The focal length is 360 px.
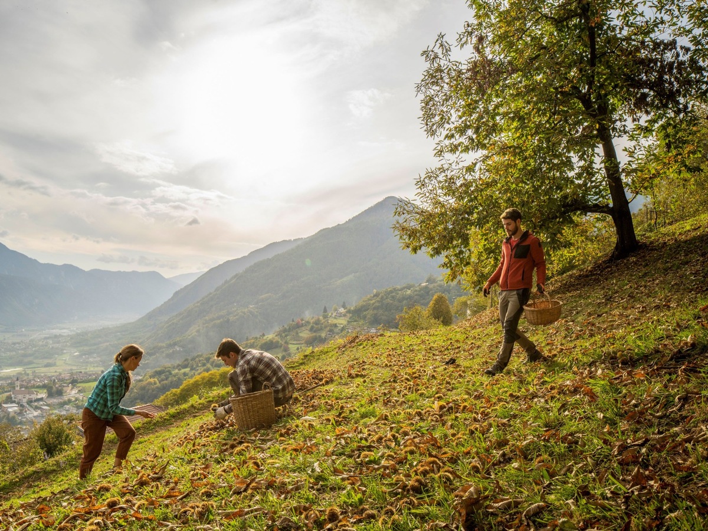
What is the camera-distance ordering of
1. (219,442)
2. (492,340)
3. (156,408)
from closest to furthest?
(219,442)
(492,340)
(156,408)

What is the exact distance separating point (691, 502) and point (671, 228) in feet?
72.3

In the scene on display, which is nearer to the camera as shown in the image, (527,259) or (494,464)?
(494,464)

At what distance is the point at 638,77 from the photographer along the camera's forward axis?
12.7m

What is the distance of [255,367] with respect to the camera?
757cm

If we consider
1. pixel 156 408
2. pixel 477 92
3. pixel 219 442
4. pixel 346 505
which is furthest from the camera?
pixel 156 408

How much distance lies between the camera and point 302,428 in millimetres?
6246

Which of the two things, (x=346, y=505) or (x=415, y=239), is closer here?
(x=346, y=505)

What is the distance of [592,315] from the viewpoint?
31.0 ft

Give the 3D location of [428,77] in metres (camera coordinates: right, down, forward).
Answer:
(3.21, -8.08, 15.61)

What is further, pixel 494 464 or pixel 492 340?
pixel 492 340

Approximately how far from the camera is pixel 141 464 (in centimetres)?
625

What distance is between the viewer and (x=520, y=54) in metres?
12.7

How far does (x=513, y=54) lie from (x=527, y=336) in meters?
10.1

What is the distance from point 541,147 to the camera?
11586 mm

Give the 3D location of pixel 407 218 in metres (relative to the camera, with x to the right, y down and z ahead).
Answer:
(2.35, -2.09, 16.02)

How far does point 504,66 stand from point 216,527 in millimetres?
15837

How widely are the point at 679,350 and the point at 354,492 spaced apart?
473cm

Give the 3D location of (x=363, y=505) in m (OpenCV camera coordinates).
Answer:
(0.09, 2.31, 3.49)

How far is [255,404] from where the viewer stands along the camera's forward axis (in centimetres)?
685

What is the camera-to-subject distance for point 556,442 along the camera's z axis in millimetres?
3785

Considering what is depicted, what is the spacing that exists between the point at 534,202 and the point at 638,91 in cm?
564

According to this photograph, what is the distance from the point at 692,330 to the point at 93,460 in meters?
10.2
